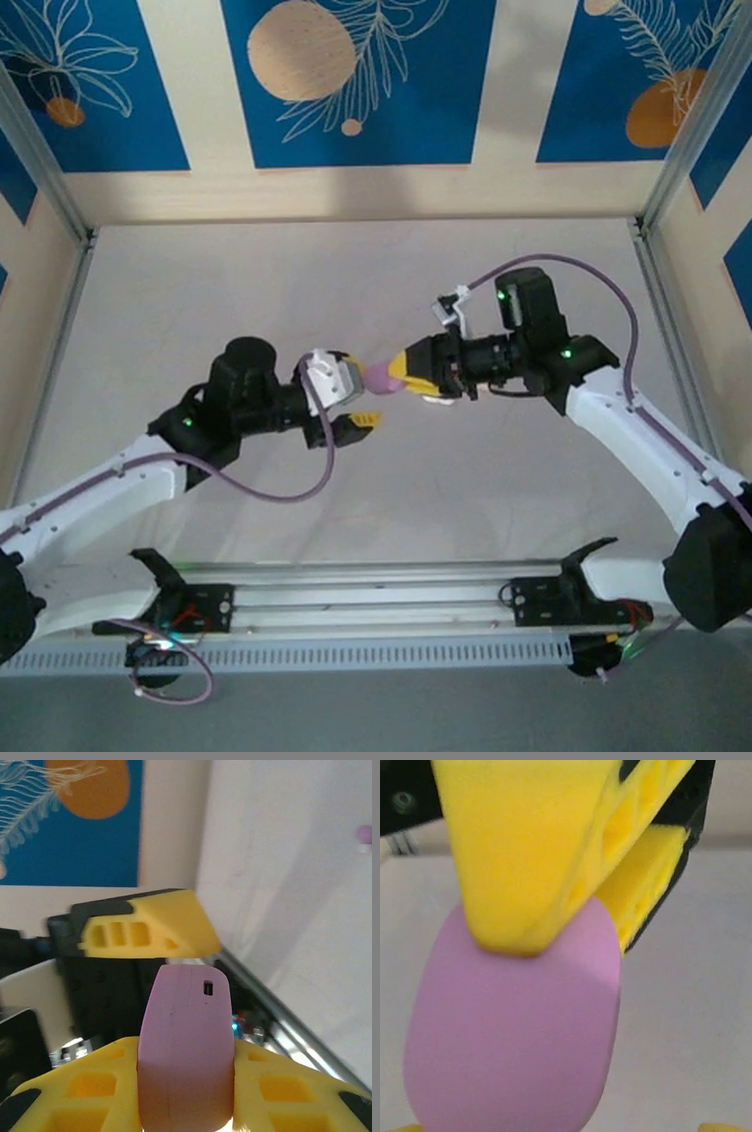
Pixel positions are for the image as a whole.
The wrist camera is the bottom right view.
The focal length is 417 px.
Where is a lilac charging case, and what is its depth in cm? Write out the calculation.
Location: (514, 1056)
Opposite edges: (413, 1011), (613, 1040)
Size in pixels = √((613 - 413)² + (1040 - 1011)²) = 202 px
True size ≈ 3.8 cm
Depth = focal length × true size / size in pixels = 417 × 3.8 / 202 = 7.8 cm
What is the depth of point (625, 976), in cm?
44.2
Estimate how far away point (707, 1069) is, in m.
0.350
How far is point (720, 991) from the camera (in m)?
0.404
